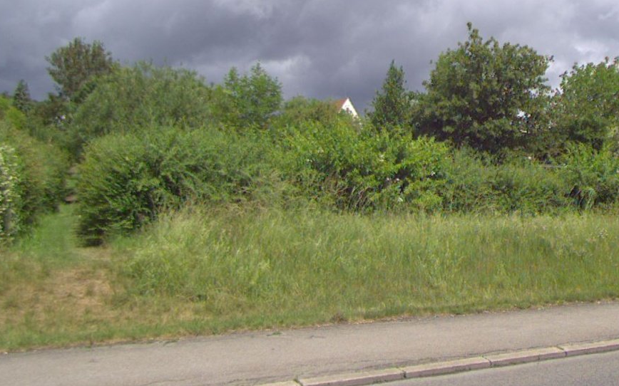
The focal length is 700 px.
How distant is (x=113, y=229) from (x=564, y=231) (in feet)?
30.0

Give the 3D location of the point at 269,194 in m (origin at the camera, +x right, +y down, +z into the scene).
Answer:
(-0.70, 0.03, 13.32)

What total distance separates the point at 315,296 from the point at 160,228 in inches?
124

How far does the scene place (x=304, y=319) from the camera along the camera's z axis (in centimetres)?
858

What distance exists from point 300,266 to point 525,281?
168 inches

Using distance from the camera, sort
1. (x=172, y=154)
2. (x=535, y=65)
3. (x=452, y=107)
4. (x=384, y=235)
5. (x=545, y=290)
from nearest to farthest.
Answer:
(x=545, y=290)
(x=384, y=235)
(x=172, y=154)
(x=535, y=65)
(x=452, y=107)

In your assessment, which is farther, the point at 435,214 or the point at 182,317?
the point at 435,214

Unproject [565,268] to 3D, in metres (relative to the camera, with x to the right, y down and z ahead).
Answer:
(4.96, 1.40, 13.08)

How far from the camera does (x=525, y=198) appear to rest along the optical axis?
711 inches

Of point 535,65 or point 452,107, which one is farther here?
point 452,107

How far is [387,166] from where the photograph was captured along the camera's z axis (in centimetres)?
1617

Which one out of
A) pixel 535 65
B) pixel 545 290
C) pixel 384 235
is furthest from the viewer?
pixel 535 65

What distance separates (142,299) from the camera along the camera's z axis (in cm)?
1018

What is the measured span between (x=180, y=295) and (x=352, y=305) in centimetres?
258

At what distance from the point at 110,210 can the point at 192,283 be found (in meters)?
3.91

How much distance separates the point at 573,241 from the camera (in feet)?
47.3

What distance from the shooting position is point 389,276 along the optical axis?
11846 millimetres

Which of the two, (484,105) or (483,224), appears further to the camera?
(484,105)

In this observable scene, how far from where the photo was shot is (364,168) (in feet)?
53.0

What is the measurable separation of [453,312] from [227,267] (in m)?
3.79

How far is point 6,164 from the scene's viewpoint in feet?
36.9

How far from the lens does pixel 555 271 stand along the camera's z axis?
12968 mm

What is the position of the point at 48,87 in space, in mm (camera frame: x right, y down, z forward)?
(-19641, -7751, 56914)
